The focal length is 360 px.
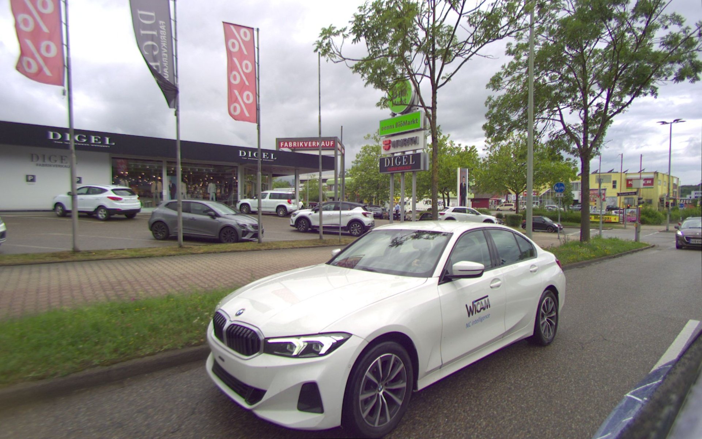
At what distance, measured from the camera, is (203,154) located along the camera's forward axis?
23.3m

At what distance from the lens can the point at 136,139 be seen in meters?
20.9

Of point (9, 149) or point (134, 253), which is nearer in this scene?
point (134, 253)

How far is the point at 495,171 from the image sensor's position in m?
46.4

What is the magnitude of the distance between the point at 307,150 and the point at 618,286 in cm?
2669

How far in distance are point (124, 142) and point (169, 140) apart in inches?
95.1

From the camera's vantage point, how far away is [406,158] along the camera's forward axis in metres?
18.9

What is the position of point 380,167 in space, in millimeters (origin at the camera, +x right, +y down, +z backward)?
(1928, -2550, -20257)

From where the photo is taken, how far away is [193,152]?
2288 centimetres

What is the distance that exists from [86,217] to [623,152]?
5744cm

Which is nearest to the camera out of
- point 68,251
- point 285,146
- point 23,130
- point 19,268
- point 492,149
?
point 19,268

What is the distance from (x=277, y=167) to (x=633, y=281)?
24.2 meters

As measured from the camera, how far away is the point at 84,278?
268 inches

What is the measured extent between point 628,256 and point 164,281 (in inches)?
629

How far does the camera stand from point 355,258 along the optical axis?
4.35m

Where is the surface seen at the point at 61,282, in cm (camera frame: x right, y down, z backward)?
(-505, 115, -644)

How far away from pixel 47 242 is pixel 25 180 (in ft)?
37.5

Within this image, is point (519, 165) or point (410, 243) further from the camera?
point (519, 165)

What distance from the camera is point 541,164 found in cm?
4540

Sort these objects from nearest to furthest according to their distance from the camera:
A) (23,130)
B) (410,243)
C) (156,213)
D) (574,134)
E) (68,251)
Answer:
(410,243), (68,251), (156,213), (574,134), (23,130)

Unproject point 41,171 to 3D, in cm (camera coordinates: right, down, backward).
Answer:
(-1632, -228, -1943)

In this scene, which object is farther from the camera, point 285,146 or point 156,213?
point 285,146

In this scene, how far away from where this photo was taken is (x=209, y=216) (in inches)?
493
